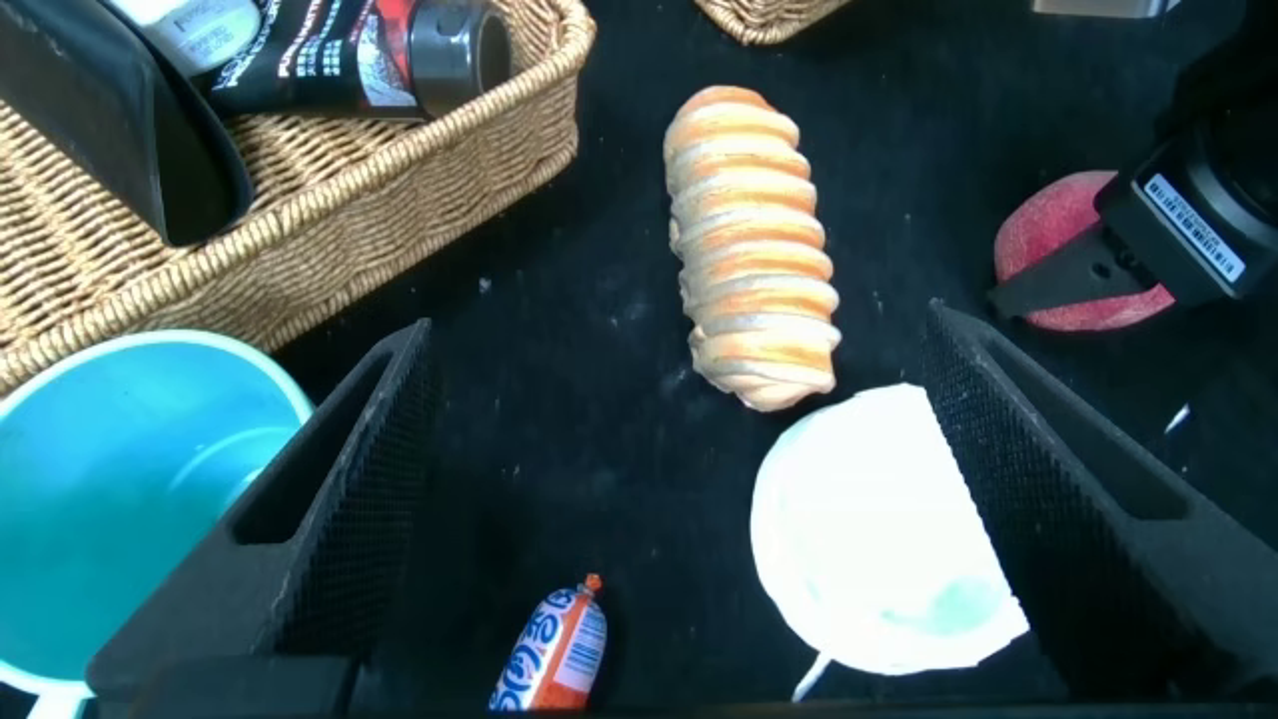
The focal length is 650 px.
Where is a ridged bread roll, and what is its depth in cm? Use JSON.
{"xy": [753, 238], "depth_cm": 25.0}
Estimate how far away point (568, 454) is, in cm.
25.2
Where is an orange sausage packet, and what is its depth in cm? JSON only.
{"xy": [554, 650], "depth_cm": 20.2}
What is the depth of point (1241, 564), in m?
0.070
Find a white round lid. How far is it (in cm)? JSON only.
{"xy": [877, 530], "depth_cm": 24.7}
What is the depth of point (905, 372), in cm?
28.0
